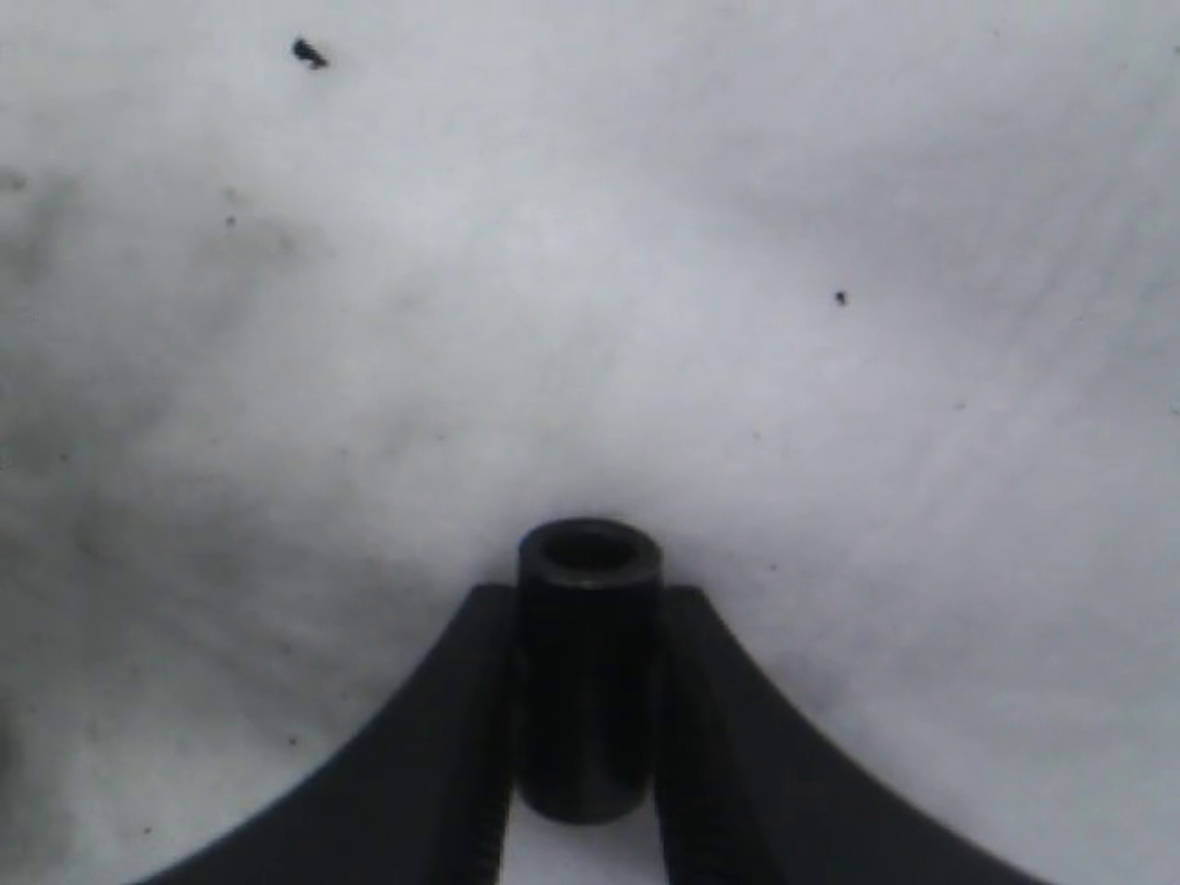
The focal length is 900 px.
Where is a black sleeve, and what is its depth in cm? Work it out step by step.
Pixel: (590, 692)
Edge pixels: (584, 825), (591, 519)
Size in pixels = sqrt((591 - 584)**2 + (825 - 519)**2) = 306 px
Real size ~ 3.6 cm
Distance = focal length * real size / size in pixels = 900 * 3.6 / 306 = 10.6 cm
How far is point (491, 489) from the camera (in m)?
0.12
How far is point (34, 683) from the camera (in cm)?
13.2
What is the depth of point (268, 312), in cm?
11.5
